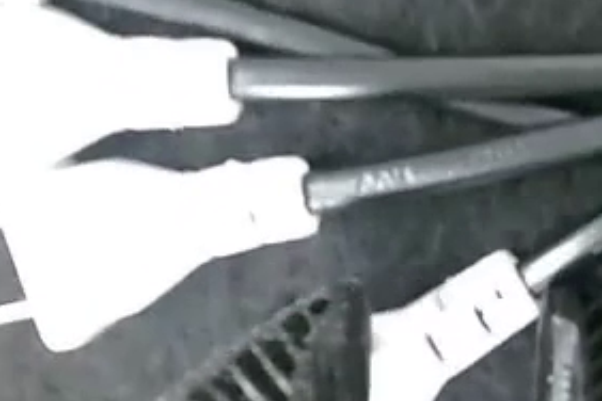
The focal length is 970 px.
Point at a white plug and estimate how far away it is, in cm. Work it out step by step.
Location: (103, 233)
Opposite edges: (109, 161), (145, 306)
Size in pixels = sqrt((145 - 109)^2 + (306 - 161)^2) = 149 px
Actual size ≈ 1.9 cm
Distance = focal length * actual size / size in pixels = 970 * 1.9 / 149 = 12.4 cm
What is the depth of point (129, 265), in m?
0.122
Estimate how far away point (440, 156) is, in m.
0.111
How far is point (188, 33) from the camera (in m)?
0.119
